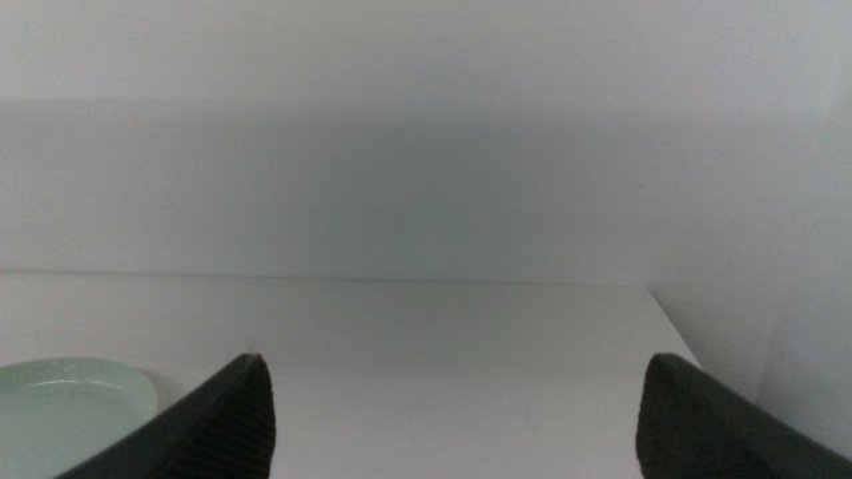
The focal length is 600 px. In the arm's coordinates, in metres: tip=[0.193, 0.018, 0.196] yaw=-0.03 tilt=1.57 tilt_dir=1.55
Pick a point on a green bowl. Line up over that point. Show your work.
Green bowl: at (67, 413)
Going straight down, the gripper lands: below the image
Gap right in the image ≈ -0.255 m
Gap up in the image ≈ 0.258 m
Image right, in the arm's axes = (cos(yaw), sin(yaw)) = (cos(-0.03), sin(-0.03)) = (1.000, -0.030)
Image up, in the arm's axes = (-sin(yaw), cos(yaw)) = (0.030, 1.000)
Move = gap right · image right + gap up · image up = -0.255 · (1.000, -0.030) + 0.258 · (0.030, 1.000) = (-0.247, 0.266) m
New position = tip + move = (0.193, 0.018) + (-0.247, 0.266) = (-0.054, 0.284) m
Length of the move = √((-0.247)² + 0.266²) = 0.363 m
Lined up before the move (within 0.02 m)? 0.363 ≥ 0.02, so no
